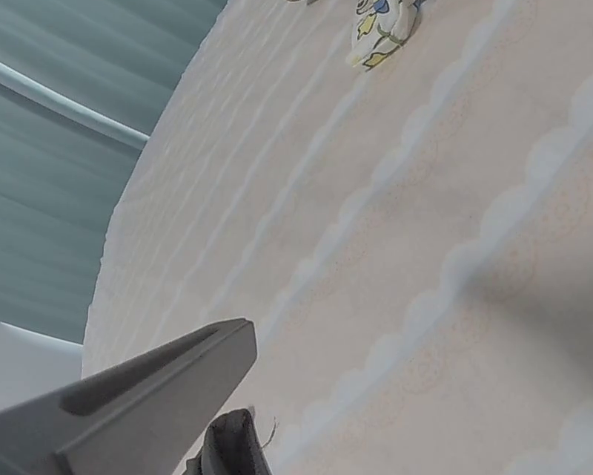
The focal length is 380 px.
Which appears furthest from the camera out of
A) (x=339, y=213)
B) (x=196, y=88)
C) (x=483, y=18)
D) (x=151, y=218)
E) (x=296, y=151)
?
(x=196, y=88)

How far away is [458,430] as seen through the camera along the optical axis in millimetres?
133

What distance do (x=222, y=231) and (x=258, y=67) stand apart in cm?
22.1

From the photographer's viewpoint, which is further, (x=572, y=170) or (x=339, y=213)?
(x=339, y=213)

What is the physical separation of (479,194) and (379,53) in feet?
0.431

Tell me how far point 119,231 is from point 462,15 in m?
1.206

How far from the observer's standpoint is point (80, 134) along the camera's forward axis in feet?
5.404

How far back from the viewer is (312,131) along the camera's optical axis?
287 millimetres

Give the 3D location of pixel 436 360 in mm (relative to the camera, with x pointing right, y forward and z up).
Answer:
(53, 149, -51)

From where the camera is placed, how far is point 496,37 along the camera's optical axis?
153 millimetres

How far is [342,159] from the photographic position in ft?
0.793

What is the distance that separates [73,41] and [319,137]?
1.587m

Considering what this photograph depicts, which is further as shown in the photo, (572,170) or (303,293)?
(303,293)

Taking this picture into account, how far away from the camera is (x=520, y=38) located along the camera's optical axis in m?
0.140

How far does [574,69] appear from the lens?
4.49 inches

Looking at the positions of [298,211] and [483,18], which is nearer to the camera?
[483,18]

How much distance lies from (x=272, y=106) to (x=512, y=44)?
27.1 centimetres

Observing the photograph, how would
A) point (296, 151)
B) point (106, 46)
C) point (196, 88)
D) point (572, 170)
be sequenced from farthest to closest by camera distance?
point (106, 46) > point (196, 88) > point (296, 151) > point (572, 170)

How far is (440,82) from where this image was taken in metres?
0.181

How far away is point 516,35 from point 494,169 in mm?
70

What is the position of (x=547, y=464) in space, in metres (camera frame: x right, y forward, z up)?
(0.071, 0.101, -0.078)

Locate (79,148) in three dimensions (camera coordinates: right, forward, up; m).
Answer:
(-0.992, 1.688, 0.342)

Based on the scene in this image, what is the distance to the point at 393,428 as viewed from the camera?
0.526 feet
